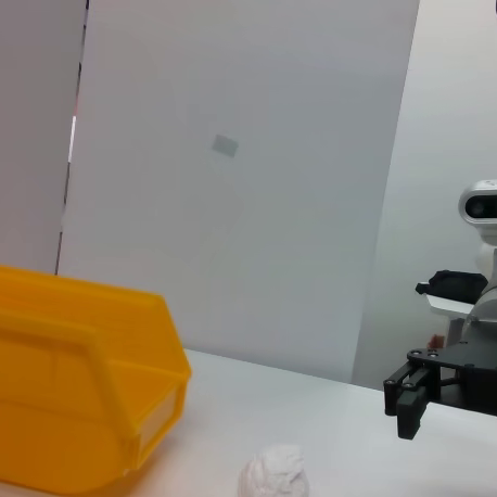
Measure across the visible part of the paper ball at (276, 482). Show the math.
True size ≈ 5.2 cm
Opposite edges: (239, 482), (308, 482)
Apparent size = 308 - 239 = 69 px
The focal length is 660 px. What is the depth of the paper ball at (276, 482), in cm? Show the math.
Distance from the camera = focal length * true size / apparent size = 660 * 5.2 / 69 = 49.7 cm
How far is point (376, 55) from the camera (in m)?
0.79
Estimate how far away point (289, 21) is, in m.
0.80
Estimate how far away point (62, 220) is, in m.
0.88
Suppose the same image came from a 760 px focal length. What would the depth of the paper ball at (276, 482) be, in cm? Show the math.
Distance from the camera = focal length * true size / apparent size = 760 * 5.2 / 69 = 57.3 cm
